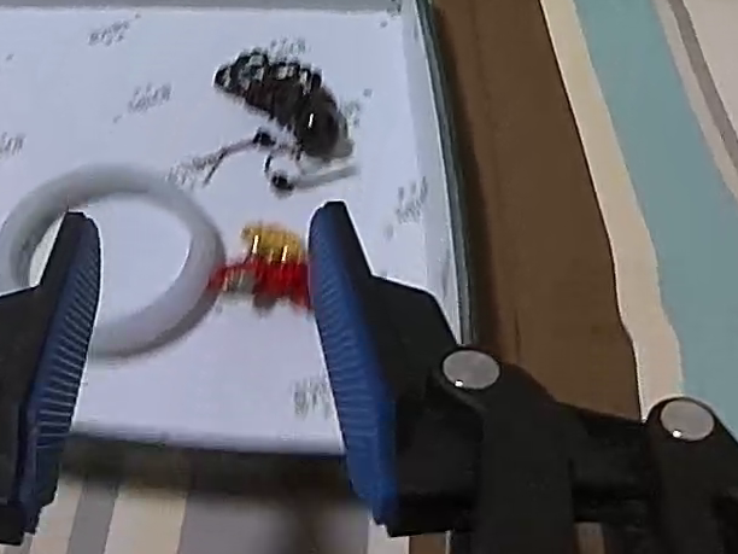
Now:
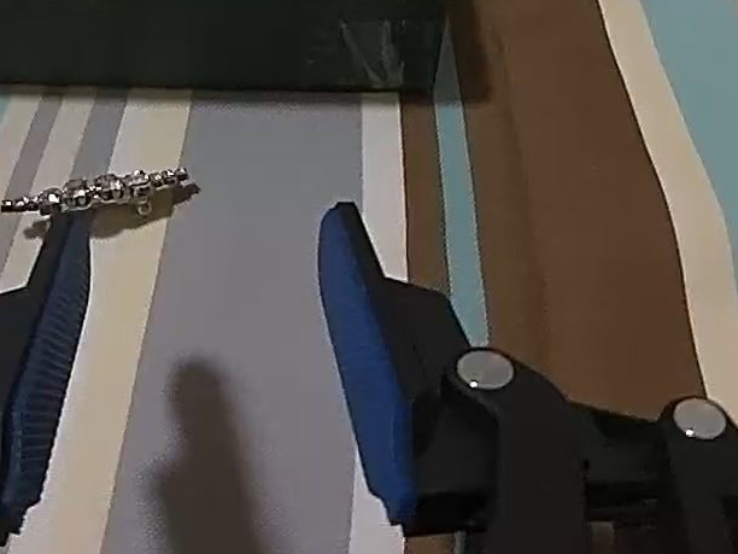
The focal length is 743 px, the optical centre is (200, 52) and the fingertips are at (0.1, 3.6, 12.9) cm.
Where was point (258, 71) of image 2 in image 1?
[261, 472]
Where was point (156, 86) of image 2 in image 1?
[149, 475]
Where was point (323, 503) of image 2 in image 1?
out of view
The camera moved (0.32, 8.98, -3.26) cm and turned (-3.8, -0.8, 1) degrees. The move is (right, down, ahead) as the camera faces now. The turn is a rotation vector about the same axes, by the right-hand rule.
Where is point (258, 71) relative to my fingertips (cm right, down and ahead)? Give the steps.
Same point in image 1: (261, 472)
Lens distortion: too large to triangulate
Estimated depth ~ 19.9 cm
Right of the camera = (x - centre x) * depth / focal length = (258 - 200) * 19.9 / 743 = 1.6 cm
Down from the camera = (y - centre y) * depth / focal length = (71 - 52) * 19.9 / 743 = 0.5 cm
Offset = (right, down, depth) - fingertips = (1.6, 0.5, 19.9) - (0.1, 3.6, 12.9) = (1.5, -3.1, 7.0) cm
Between the fingers? no
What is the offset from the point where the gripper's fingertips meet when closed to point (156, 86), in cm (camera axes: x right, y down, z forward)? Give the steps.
Same point in image 1: (149, 475)
Lens distortion: too large to triangulate
Estimated depth ~ 20.8 cm
Right of the camera = (x - centre x) * depth / focal length = (156 - 200) * 20.8 / 743 = -1.2 cm
Down from the camera = (y - centre y) * depth / focal length = (86 - 52) * 20.8 / 743 = 1.0 cm
Offset = (right, down, depth) - fingertips = (-1.2, 1.0, 20.8) - (0.1, 3.6, 12.9) = (-1.3, -2.6, 7.9) cm
Between the fingers? no
